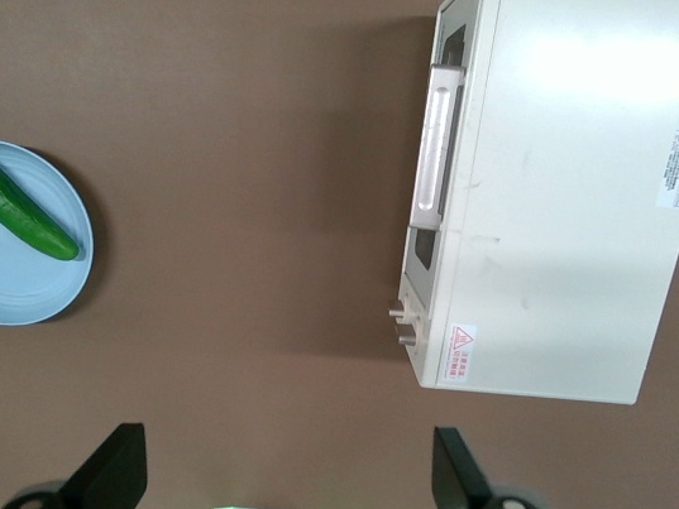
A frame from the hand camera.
Find a handle. Give the pixel, then the depth in cm.
(436, 145), 40.1 cm
